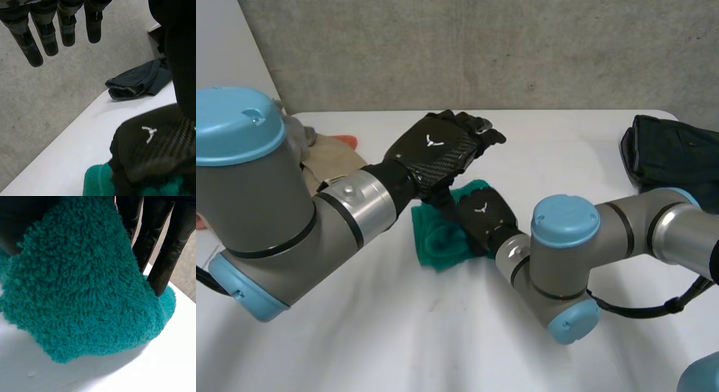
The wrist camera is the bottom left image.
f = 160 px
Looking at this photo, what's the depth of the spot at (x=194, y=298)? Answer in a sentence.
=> The estimated depth of the spot at (x=194, y=298) from the camera is 0.549 meters.
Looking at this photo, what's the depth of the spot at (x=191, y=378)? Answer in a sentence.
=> The estimated depth of the spot at (x=191, y=378) from the camera is 0.161 meters.
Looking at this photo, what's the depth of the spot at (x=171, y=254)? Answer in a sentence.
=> The estimated depth of the spot at (x=171, y=254) from the camera is 0.116 meters.
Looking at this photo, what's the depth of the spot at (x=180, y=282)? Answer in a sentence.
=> The estimated depth of the spot at (x=180, y=282) from the camera is 0.581 meters.
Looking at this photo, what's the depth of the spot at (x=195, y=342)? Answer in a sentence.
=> The estimated depth of the spot at (x=195, y=342) from the camera is 0.240 meters.
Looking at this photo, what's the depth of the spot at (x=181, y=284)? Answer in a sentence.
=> The estimated depth of the spot at (x=181, y=284) from the camera is 0.580 meters.
